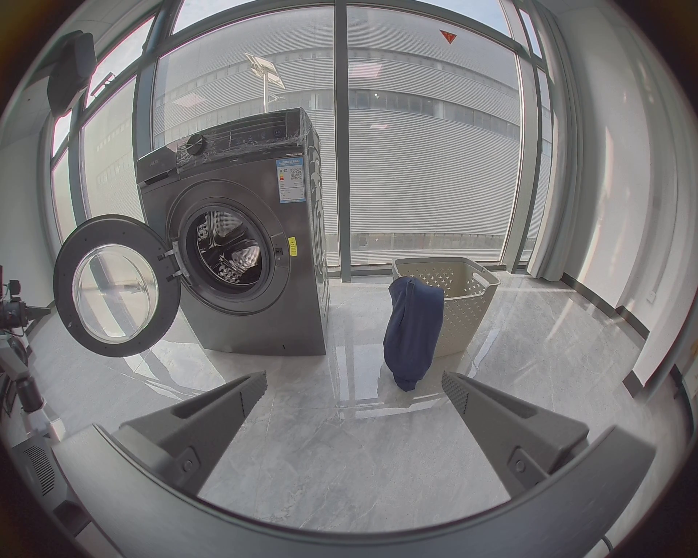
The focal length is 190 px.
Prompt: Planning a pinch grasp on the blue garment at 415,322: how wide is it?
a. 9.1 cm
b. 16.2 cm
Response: b

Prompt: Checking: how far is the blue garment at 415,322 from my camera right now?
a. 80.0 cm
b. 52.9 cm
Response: b

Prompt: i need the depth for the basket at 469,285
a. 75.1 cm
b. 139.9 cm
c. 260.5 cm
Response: a

